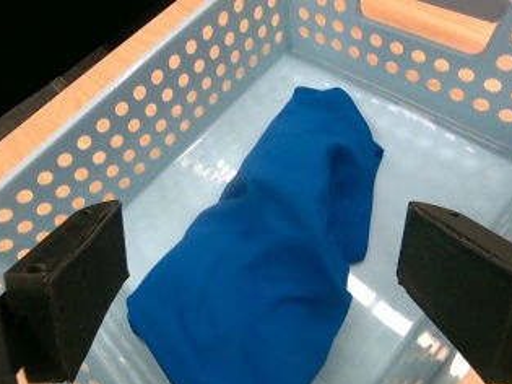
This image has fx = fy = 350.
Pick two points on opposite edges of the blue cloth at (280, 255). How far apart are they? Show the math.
Actual span ≈ 9.4 cm
Opposite edges: (216, 204), (346, 309)
Span in pixels = √((346 - 216)² + (309 - 204)²) = 167 px
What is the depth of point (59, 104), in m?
0.338
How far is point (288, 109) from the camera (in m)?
0.228
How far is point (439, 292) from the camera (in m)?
0.081
